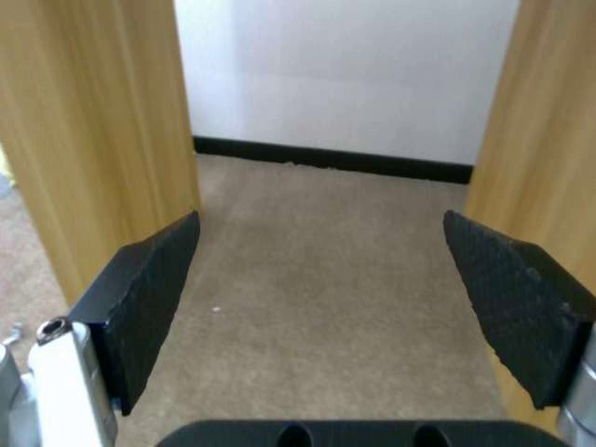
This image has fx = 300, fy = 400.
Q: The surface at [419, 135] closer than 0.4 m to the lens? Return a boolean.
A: false
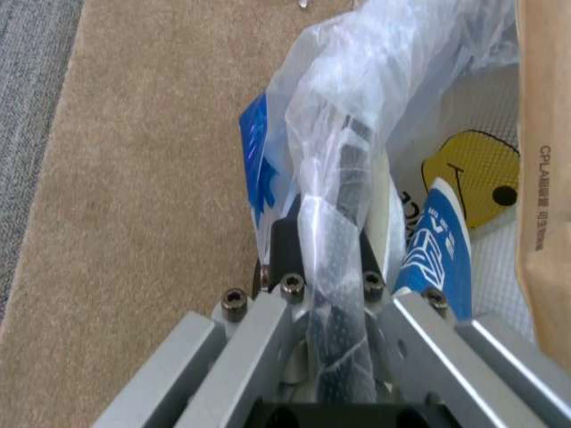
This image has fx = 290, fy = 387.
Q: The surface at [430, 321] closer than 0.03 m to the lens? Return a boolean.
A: false
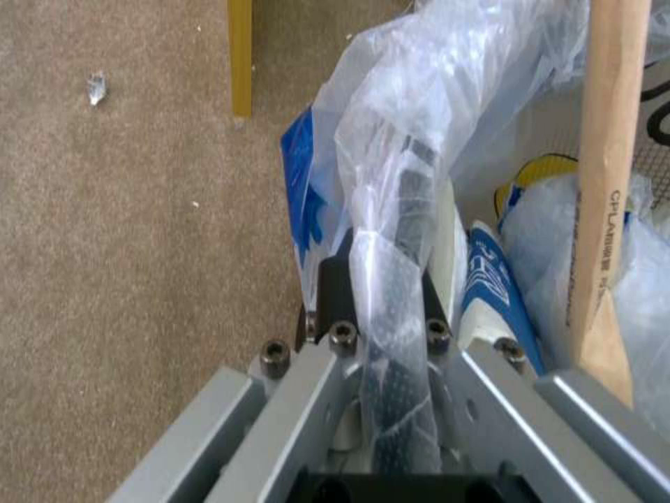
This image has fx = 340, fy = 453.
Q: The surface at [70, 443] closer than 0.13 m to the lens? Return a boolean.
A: false
